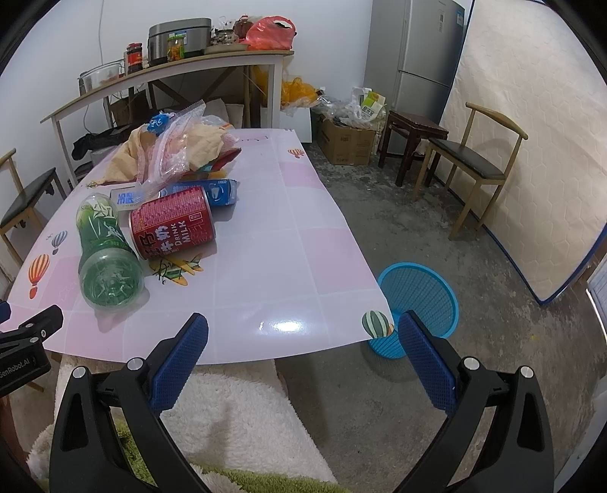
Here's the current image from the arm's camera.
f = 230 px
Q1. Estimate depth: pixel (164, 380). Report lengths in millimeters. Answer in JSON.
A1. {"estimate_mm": 62}

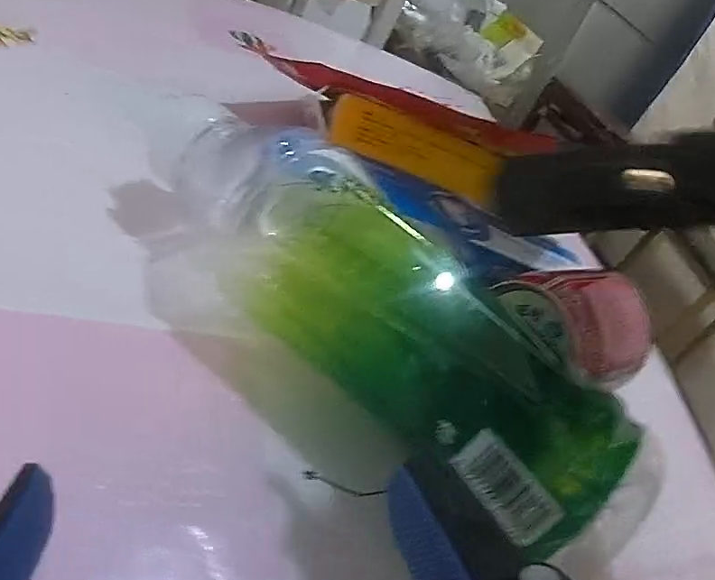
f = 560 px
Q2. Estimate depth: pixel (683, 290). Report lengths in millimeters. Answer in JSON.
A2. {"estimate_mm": 1552}

